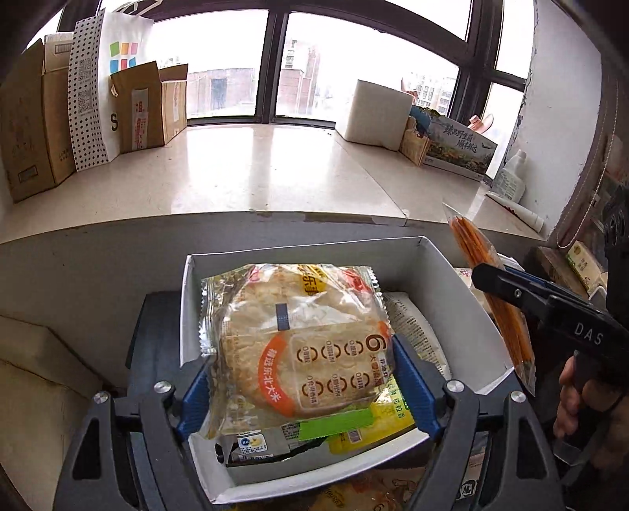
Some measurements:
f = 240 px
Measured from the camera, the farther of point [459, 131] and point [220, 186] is point [459, 131].
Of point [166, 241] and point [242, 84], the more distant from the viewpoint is point [242, 84].
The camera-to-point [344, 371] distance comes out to 0.095 m.
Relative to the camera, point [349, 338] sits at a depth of 0.101 m.
